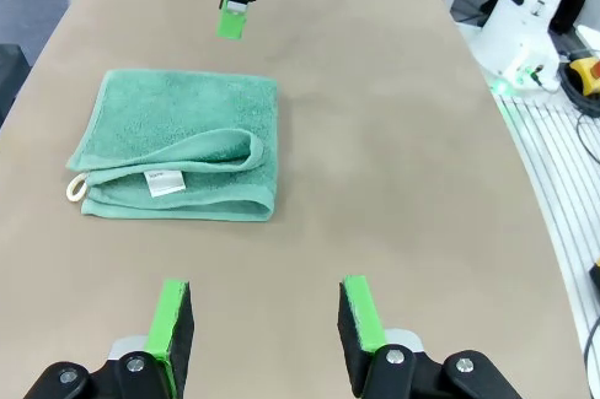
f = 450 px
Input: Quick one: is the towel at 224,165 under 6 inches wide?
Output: No
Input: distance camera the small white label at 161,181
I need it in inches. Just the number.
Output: 15.7
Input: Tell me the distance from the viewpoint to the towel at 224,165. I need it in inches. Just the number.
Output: 15.7
